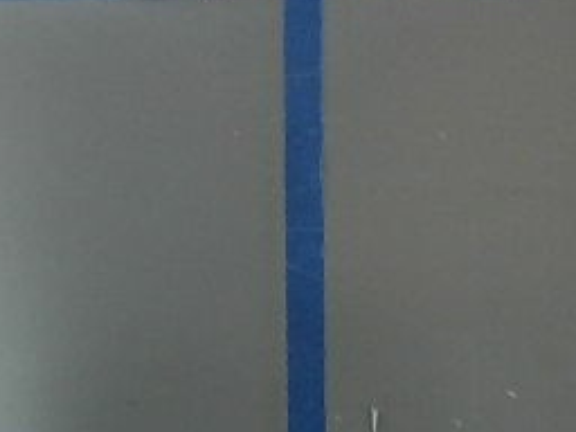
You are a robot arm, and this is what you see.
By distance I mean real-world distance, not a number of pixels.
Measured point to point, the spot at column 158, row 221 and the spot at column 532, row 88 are 9.9 cm apart.
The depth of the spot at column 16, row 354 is 26.6 cm.
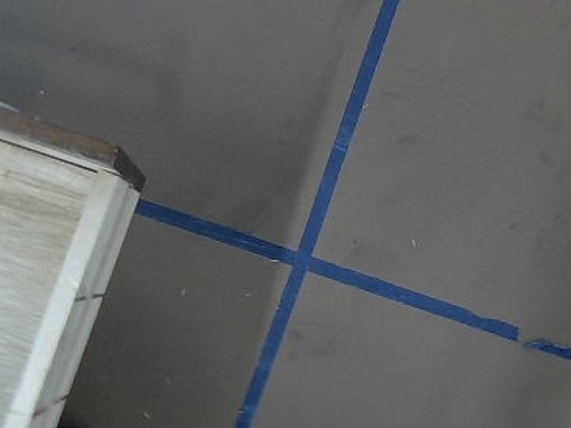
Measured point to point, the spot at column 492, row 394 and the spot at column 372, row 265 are 12.0 cm apart.
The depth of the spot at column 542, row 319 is 47.1 cm.
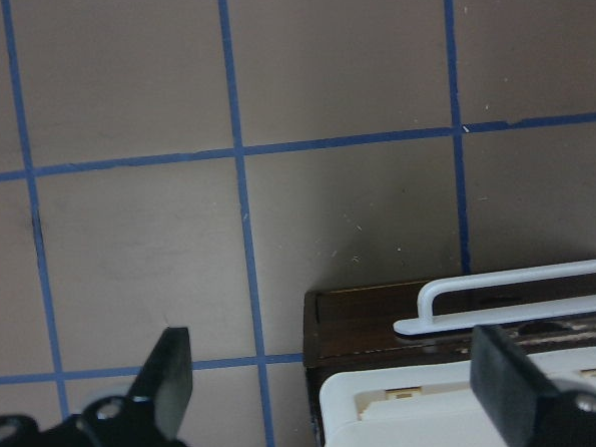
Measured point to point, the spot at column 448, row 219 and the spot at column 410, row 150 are 8.7 cm apart.
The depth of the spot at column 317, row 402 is 31.7 cm.
